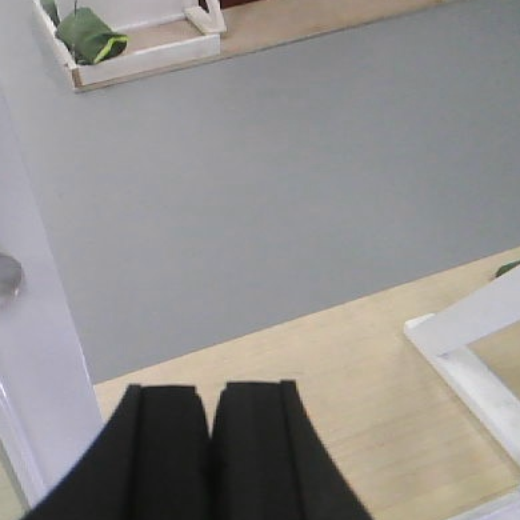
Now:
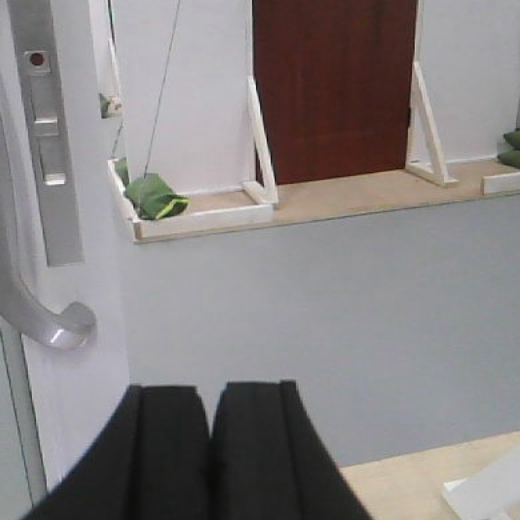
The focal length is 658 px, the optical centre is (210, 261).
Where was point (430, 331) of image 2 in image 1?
[389, 163]
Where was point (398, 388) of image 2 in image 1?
[358, 227]
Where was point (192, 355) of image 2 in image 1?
[149, 213]
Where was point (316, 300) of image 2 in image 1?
[272, 140]
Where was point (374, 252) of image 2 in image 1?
[329, 80]
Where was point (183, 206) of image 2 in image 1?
[122, 45]
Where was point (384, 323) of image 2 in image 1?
[343, 159]
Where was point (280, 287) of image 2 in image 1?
[234, 129]
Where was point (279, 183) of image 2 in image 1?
[224, 6]
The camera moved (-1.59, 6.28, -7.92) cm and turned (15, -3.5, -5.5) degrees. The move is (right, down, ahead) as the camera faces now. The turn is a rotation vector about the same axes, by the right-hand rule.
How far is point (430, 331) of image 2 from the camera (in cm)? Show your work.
In image 1: (389, 163)
Lens distortion: small
Without the rotation = (389, 163) rotated by (-15, 3.5, 5.5) degrees = (433, 356)
Shift in y = 356 - 331 = 25 px
Pixels from centre = 356 - 261 = 95 px
Depth = (focal length * move down - pixels from centre * move ahead) / shift = (658 * 6.28 - 95 * (-7.92)) / 25 = (4132.24 - (-752.4)) / 25 = 4884.64 / 25 = 195.4 cm
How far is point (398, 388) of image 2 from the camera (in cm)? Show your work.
In image 1: (358, 227)
Lens distortion: small
Without the rotation = (358, 227) rotated by (-15, 3.5, 5.5) degrees = (399, 419)
Shift in y = 419 - 388 = 31 px
Pixels from centre = 419 - 261 = 158 px
Depth = (focal length * move down - pixels from centre * move ahead) / shift = (658 * 6.28 - 158 * (-7.92)) / 31 = (4132.24 - (-1251.36)) / 31 = 5383.6 / 31 = 173.7 cm
